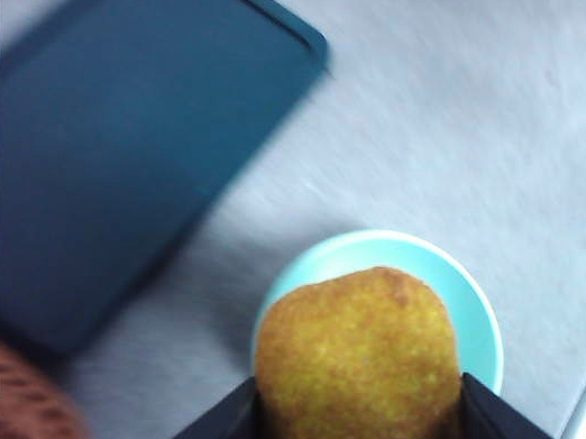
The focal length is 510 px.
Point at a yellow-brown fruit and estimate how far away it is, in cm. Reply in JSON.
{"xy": [359, 376], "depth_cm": 10.7}
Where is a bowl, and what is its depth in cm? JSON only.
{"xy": [342, 255], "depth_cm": 26.8}
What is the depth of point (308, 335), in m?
0.111
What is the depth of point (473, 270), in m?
0.323
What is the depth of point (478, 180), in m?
0.342
